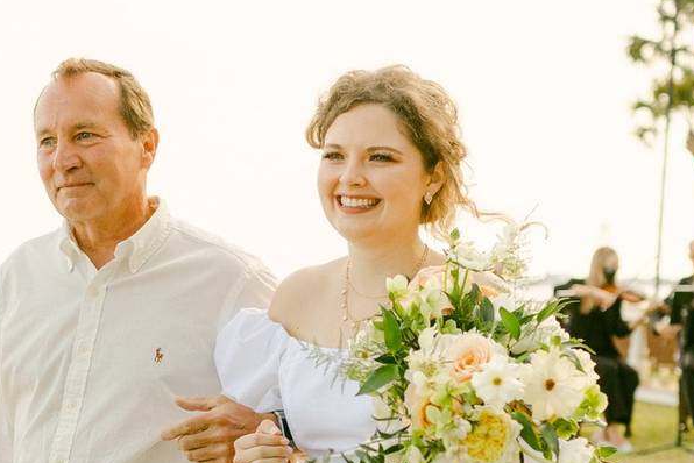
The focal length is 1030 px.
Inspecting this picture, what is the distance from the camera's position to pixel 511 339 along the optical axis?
229cm

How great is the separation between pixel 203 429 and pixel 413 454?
689mm

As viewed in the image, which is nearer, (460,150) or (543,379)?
(543,379)

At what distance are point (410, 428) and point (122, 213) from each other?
1237 mm

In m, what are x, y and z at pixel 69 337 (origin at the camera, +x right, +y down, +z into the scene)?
(-0.82, 0.31, 2.97)

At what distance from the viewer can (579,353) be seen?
2388 millimetres

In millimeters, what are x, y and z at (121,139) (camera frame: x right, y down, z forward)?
(-673, -277, 3033)

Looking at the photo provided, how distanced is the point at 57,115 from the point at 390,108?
99cm

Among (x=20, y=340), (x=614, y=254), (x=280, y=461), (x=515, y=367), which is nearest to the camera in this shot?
(x=515, y=367)

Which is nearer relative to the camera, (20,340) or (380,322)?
(380,322)

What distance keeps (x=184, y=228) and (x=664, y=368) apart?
15.5 metres

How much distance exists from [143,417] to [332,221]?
786mm

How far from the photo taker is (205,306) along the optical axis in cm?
304

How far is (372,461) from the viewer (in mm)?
2228

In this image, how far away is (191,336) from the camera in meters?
2.97

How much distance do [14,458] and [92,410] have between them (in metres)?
0.42

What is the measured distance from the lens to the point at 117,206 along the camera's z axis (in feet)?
9.86

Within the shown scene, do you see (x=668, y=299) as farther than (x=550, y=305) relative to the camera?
Yes

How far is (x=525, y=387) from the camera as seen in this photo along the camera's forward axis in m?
2.17

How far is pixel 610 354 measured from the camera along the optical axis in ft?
40.7

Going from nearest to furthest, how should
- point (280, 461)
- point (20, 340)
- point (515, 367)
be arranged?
point (515, 367)
point (280, 461)
point (20, 340)

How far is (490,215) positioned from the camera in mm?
2991

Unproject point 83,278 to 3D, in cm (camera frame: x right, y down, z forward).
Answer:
(-79, 14, 304)
